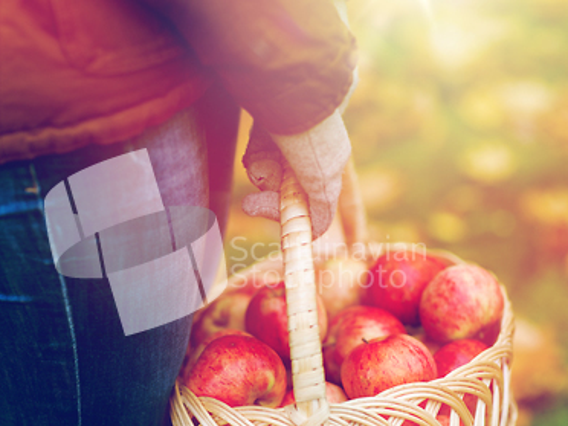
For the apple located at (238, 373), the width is 7.7 centimetres.
